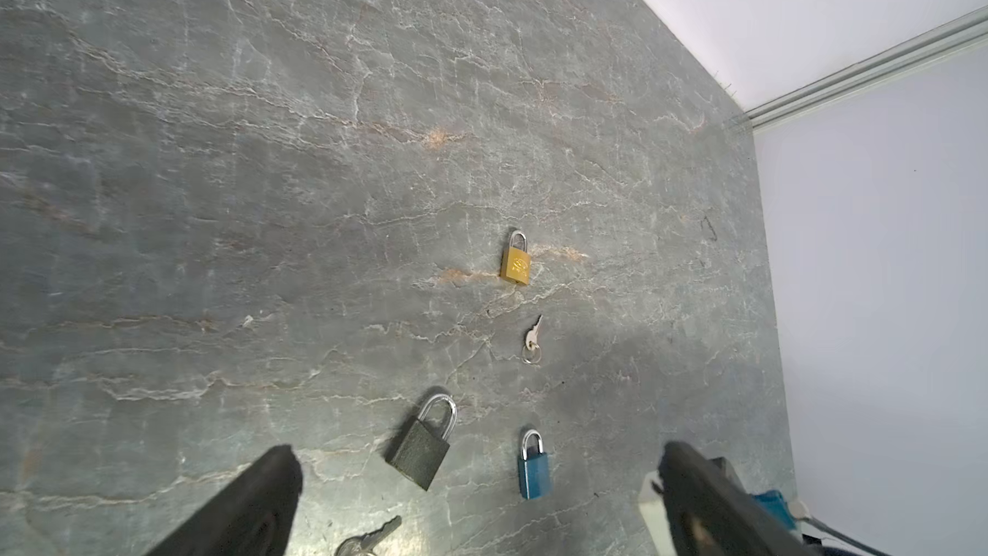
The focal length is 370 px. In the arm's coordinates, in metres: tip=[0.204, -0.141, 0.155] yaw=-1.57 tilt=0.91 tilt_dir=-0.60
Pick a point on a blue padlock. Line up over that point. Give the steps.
Blue padlock: pixel (533, 467)
Spot straight below the gripper: (315, 409)
Offset right in the image ≈ 0.156 m
Offset up in the image ≈ -0.048 m
Image right, in the arm's axes = (cos(yaw), sin(yaw)) = (cos(-1.57), sin(-1.57)) = (0.001, -1.000)
Image up, in the arm's axes = (-sin(yaw), cos(yaw)) = (1.000, 0.001)
Move = offset right × image right + offset up × image up = 0.156 × (0.001, -1.000) + (-0.048) × (1.000, 0.001) = (-0.048, -0.156) m
Goal = tip + move = (0.204, -0.141) + (-0.048, -0.156) = (0.156, -0.297) m
Distance to move = √((-0.048)² + (-0.156)²) = 0.163 m
Lined up before the move (within 0.02 m)? 0.163 ≥ 0.02, so no
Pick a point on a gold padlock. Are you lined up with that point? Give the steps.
Gold padlock: pixel (518, 260)
Spot straight below the gripper: (315, 409)
Offset right in the image ≈ 0.145 m
Offset up in the image ≈ 0.097 m
Image right, in the arm's axes = (cos(yaw), sin(yaw)) = (cos(-1.57), sin(-1.57)) = (0.001, -1.000)
Image up, in the arm's axes = (-sin(yaw), cos(yaw)) = (1.000, 0.001)
Move = offset right × image right + offset up × image up = 0.145 × (0.001, -1.000) + 0.097 × (1.000, 0.001) = (0.097, -0.145) m
Goal = tip + move = (0.204, -0.141) + (0.097, -0.145) = (0.301, -0.286) m
Distance to move = √(0.097² + (-0.145)²) = 0.174 m
Lined up (within 0.02 m)? 0.174 ≥ 0.02, so no
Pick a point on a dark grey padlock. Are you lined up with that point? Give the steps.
Dark grey padlock: pixel (422, 448)
Spot straight below the gripper: (315, 409)
Offset right in the image ≈ 0.062 m
Offset up in the image ≈ -0.025 m
Image right, in the arm's axes = (cos(yaw), sin(yaw)) = (cos(-1.57), sin(-1.57)) = (0.001, -1.000)
Image up, in the arm's axes = (-sin(yaw), cos(yaw)) = (1.000, 0.001)
Move = offset right × image right + offset up × image up = 0.062 × (0.001, -1.000) + (-0.025) × (1.000, 0.001) = (-0.025, -0.062) m
Goal = tip + move = (0.204, -0.141) + (-0.025, -0.062) = (0.179, -0.203) m
Distance to move = √((-0.025)² + (-0.062)²) = 0.067 m
Lined up (within 0.02 m)? 0.067 ≥ 0.02, so no
